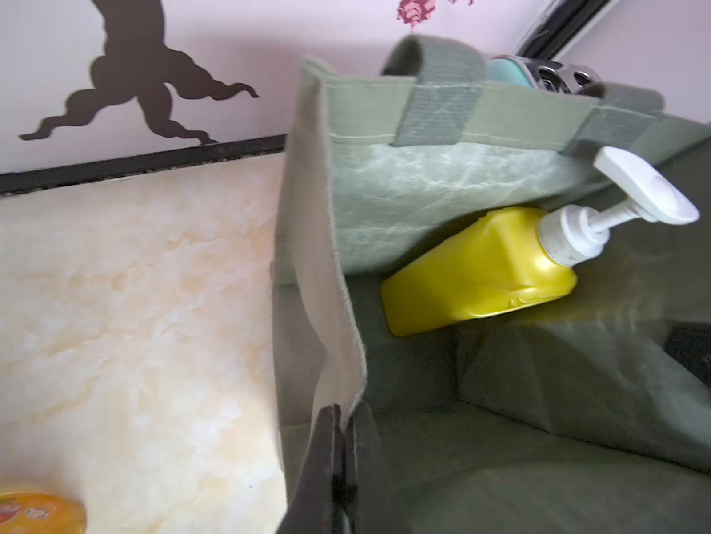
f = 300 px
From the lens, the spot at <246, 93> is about 37 centimetres away.
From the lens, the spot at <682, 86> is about 42 centimetres away.
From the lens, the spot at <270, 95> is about 39 centimetres away.
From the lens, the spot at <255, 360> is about 33 centimetres away.
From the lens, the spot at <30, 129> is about 28 centimetres away.
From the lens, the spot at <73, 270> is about 29 centimetres away.
